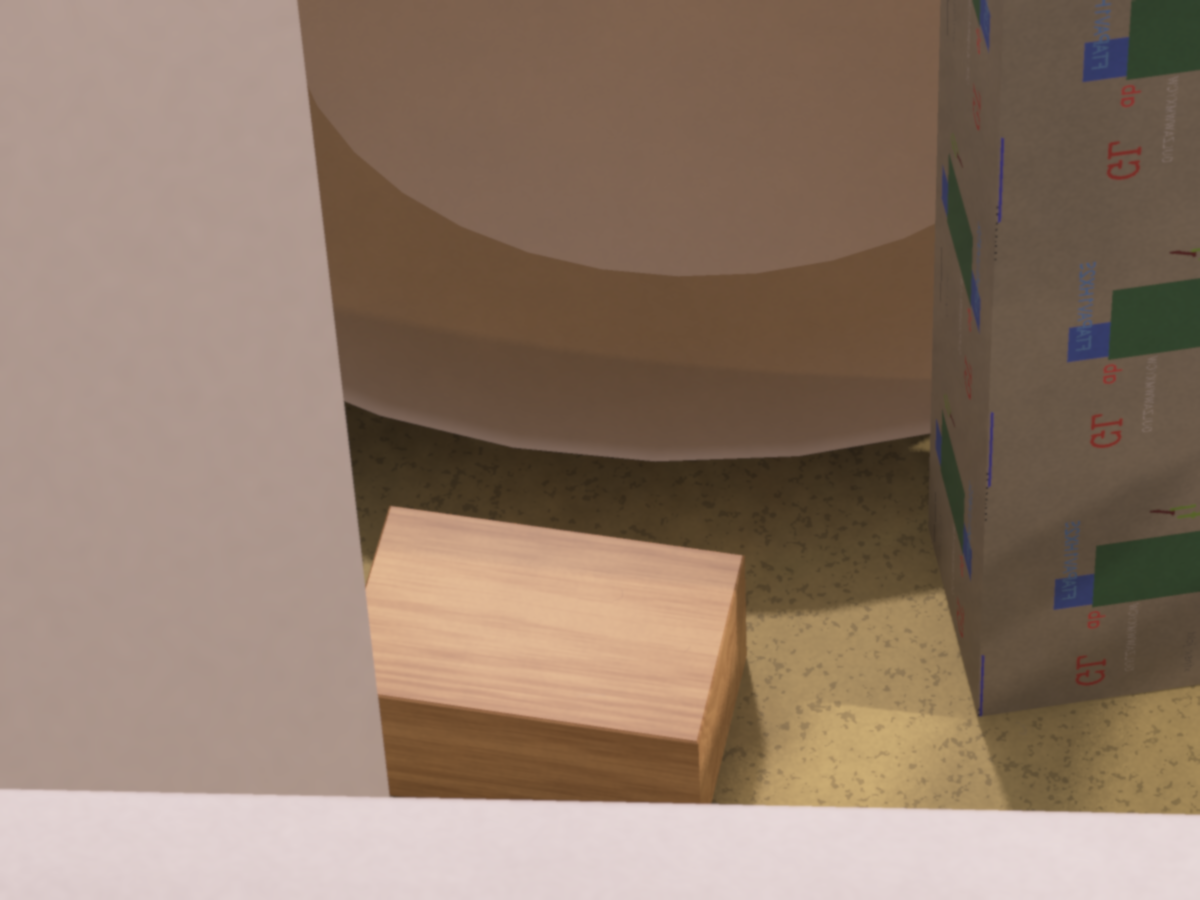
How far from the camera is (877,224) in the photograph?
80.8 cm

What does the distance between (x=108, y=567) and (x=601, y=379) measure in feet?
0.80

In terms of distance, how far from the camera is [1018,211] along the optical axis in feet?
2.17

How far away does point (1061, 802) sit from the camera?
2.413ft

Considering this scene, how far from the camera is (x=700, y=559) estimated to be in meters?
0.74

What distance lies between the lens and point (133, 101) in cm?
49.7

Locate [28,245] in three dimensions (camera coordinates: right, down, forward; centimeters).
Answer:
(-5.8, -2.1, 49.6)

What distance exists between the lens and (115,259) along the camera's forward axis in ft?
1.67

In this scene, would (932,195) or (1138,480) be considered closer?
(1138,480)

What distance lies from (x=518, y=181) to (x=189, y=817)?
1.560 feet

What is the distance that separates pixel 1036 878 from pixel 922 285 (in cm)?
45.2

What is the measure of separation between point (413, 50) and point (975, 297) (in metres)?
0.18

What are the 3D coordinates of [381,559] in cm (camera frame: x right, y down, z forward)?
(-3.3, 1.6, 73.8)

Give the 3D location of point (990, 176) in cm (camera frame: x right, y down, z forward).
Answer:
(5.2, -3.7, 66.1)

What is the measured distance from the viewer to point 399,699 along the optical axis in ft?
2.37

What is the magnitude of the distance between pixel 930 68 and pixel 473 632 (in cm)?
15.6

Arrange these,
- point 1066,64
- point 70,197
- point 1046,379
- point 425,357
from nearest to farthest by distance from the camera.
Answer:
point 70,197 → point 1066,64 → point 1046,379 → point 425,357

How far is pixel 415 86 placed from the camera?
32.76 inches

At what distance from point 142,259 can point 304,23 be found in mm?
334

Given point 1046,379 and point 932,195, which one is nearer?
point 1046,379

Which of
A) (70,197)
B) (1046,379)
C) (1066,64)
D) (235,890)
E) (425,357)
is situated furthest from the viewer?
(425,357)

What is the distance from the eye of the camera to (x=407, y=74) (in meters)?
0.83
